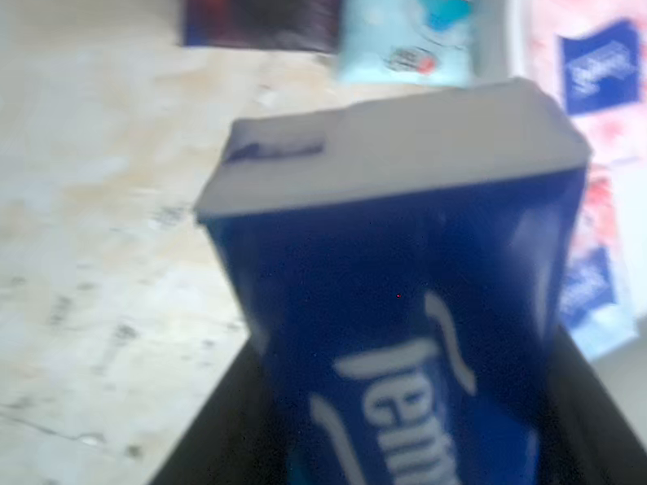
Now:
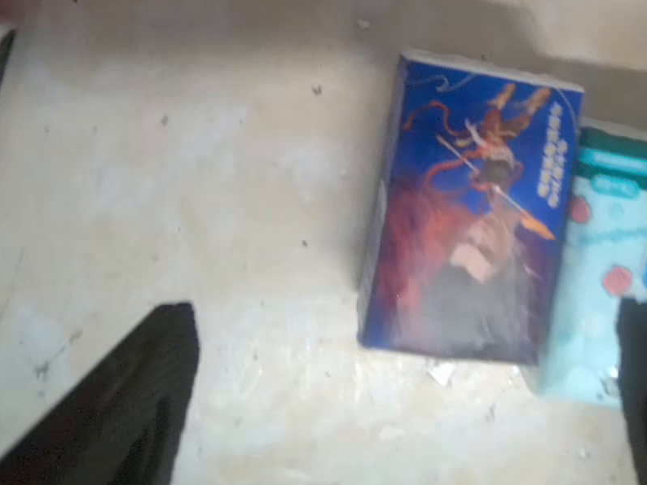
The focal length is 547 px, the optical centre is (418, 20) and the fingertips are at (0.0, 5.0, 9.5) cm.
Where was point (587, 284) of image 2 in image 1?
out of view
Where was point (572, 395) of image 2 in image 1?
[364, 77]
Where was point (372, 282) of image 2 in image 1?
out of view
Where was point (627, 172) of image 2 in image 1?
out of view
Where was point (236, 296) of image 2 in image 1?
[66, 46]
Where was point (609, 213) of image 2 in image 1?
out of view
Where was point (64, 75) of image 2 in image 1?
out of view
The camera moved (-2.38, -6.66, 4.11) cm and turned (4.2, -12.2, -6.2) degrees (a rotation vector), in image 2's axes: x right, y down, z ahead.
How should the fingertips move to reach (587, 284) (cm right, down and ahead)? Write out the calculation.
In image 1: out of view, so can't triangulate
Depth ≈ 15.2 cm
Right of the camera ≈ 4.7 cm
Down from the camera ≈ 6.9 cm
From the fingertips = (right, down, depth) - fingertips = (4.7, 6.9, 15.2) - (0.0, 5.0, 9.5) = (4.7, 1.9, 5.7) cm
Is that point where the fingertips would close? no
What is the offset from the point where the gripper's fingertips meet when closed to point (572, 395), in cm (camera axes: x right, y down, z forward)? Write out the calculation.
In image 1: (364, 77)
Lens distortion: small
With the camera's turn undone = (364, 77) rotated by (-4.2, 12.2, 6.2) degrees = (473, 118)
Disparity in y = 118 - 395 = -277 px
Pixels from centre = 118 - 20 = 98 px
Depth = (focal length × move down - pixels from centre × move ahead) / disparity = (547 × (-6.66) - 98 × 4.11) / (-277) = (-3643.02 - 402.78) / (-277) = -4045.8 / (-277) = 14.6 cm
Right of the camera ≈ 4.1 cm
Down from the camera ≈ 9.4 cm
From the fingertips = (right, down, depth) - fingertips = (4.1, 9.4, 14.6) - (0.0, 5.0, 9.5) = (4.1, 4.4, 5.1) cm
Is that point where the fingertips would close? no
